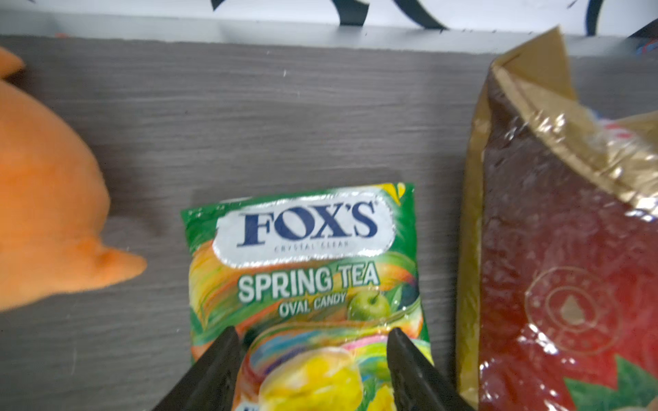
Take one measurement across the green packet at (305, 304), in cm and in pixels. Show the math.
Actual span ≈ 11.4 cm
Opposite edges: (190, 316), (419, 293)
Span in pixels = √((419 - 190)² + (316 - 293)²) = 230 px
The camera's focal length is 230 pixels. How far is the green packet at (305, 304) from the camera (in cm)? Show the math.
Distance = focal length · actual span / span in pixels = 230 · 11.4 / 230 = 11.4 cm
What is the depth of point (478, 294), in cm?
12.5
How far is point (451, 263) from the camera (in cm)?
14.6
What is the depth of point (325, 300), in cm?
11.0
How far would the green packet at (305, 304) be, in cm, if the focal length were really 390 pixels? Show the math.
Distance = focal length · actual span / span in pixels = 390 · 11.4 / 230 = 19.3 cm
